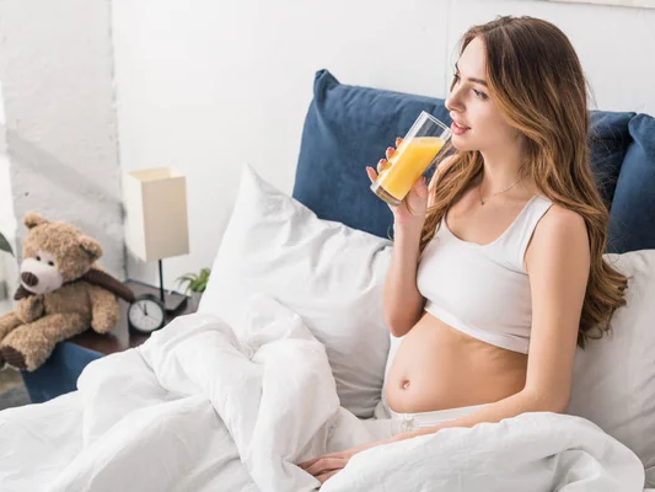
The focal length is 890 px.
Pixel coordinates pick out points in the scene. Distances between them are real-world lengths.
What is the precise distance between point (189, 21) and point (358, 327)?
1.25 meters

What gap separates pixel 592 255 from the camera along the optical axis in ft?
4.86

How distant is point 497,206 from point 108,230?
1.81 metres

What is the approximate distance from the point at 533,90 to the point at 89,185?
1.90 m

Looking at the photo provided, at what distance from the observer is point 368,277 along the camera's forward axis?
184 cm

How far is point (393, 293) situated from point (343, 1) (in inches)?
34.3

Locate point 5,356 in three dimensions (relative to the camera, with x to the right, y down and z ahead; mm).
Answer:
(-802, 274, 2210)

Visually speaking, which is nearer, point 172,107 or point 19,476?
point 19,476

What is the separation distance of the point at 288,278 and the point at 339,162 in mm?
302

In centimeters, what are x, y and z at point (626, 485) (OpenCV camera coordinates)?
(44, 35, 132)

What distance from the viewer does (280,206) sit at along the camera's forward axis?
2.01 meters

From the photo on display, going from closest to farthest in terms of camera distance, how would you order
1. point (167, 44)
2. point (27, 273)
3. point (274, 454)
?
1. point (274, 454)
2. point (27, 273)
3. point (167, 44)

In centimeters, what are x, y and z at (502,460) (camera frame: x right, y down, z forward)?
(25, 31, 128)

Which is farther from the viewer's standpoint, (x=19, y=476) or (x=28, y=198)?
(x=28, y=198)

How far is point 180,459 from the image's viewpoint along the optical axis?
141cm

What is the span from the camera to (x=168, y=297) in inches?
97.9

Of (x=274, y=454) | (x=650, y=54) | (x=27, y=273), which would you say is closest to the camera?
(x=274, y=454)

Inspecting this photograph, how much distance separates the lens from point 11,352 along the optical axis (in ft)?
7.21

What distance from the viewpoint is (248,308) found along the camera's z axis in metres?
1.88

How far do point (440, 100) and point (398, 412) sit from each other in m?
0.69

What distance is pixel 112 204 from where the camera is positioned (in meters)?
3.04

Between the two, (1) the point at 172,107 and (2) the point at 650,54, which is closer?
(2) the point at 650,54

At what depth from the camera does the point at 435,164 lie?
188cm
